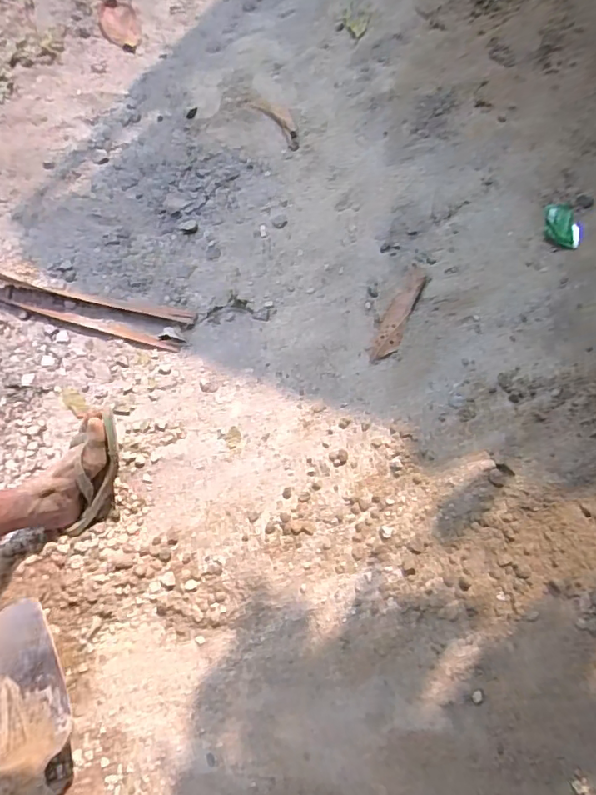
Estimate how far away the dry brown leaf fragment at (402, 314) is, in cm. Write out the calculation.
Edges: (417, 267), (375, 362)
True span: about 20.6 cm
Apparent span = sqrt((417 - 375)^2 + (362 - 267)^2) = 104 px
Focal length: about 540 px
Depth = focal length * true span / apparent span = 540 * 20.6 / 104 = 107.0 cm
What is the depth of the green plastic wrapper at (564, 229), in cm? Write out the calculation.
Edges: (562, 203), (562, 249)
True span: about 9.1 cm
Apparent span = 249 - 203 = 46 px
Depth = focal length * true span / apparent span = 540 * 9.1 / 46 = 106.8 cm
